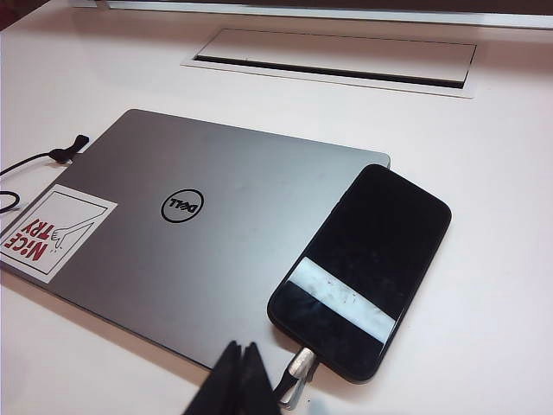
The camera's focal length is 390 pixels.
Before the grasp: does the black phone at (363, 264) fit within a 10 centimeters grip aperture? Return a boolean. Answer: true
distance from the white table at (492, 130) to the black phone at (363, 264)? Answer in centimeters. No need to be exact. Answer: roughly 21 centimeters
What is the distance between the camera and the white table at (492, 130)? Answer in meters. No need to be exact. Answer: Close to 0.38 meters.
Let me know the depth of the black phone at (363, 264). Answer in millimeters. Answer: Its depth is about 281 millimeters.
